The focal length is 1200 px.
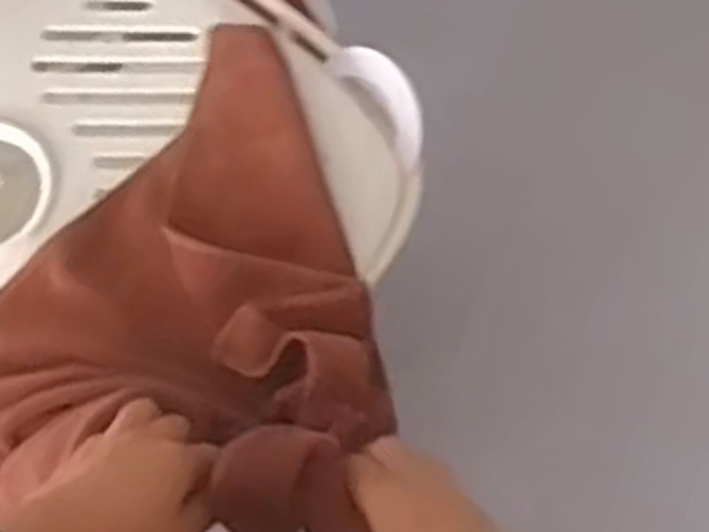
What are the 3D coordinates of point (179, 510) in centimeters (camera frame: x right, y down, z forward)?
(-8.4, 11.6, 59.5)

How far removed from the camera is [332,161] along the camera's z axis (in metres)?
0.76

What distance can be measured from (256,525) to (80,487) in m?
0.09

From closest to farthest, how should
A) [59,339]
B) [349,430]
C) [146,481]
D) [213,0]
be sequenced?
1. [146,481]
2. [349,430]
3. [59,339]
4. [213,0]

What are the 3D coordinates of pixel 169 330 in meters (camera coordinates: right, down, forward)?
(-0.105, 0.036, 0.698)

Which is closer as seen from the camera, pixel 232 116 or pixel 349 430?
pixel 349 430

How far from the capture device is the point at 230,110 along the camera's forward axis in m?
0.74

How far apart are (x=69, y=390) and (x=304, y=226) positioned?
0.16 m

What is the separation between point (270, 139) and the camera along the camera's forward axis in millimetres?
729

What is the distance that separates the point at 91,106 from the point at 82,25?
6.0 cm

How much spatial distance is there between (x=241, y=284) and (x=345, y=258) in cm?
6.3

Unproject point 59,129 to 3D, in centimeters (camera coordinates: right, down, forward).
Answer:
(-18.2, -8.5, 74.3)

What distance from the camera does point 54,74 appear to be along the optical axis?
0.76 meters

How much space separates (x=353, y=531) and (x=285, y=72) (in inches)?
11.41

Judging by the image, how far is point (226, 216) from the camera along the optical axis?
2.360 ft

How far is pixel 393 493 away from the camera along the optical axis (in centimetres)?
58.9

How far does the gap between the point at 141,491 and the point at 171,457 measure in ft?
0.07

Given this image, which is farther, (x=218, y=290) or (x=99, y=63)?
(x=99, y=63)

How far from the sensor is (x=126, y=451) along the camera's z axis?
1.939ft

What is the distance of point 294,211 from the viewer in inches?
28.18

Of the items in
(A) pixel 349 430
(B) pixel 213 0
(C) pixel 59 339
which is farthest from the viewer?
(B) pixel 213 0

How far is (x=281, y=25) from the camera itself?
2.590 ft
